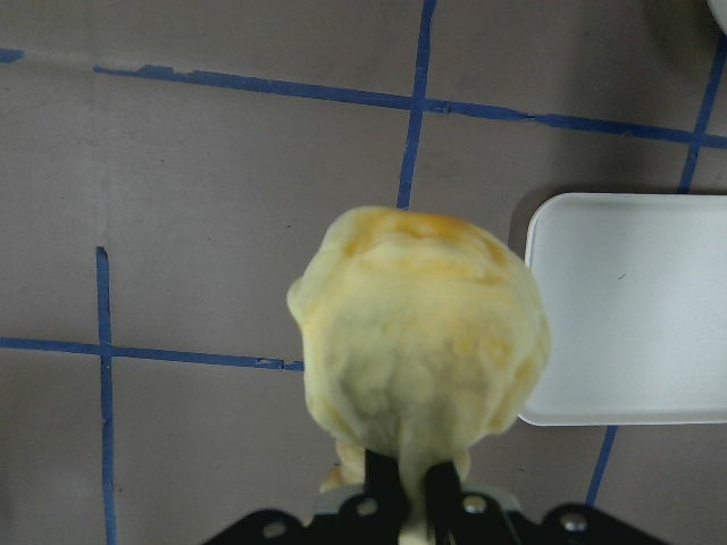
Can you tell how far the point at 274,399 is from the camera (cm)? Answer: 48.6 centimeters.
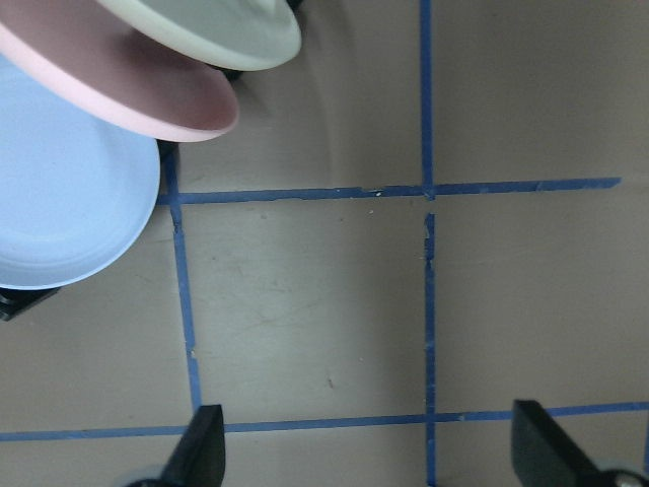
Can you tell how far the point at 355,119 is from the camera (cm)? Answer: 43.1 centimeters.
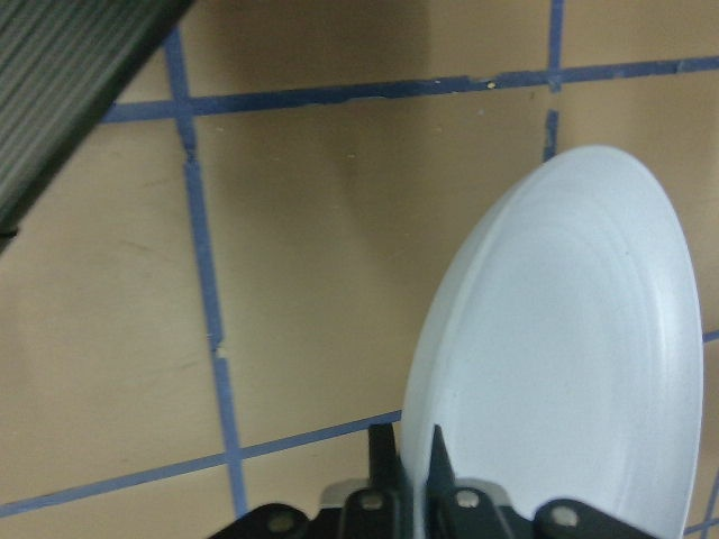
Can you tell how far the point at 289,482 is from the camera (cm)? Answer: 39.2 centimeters.
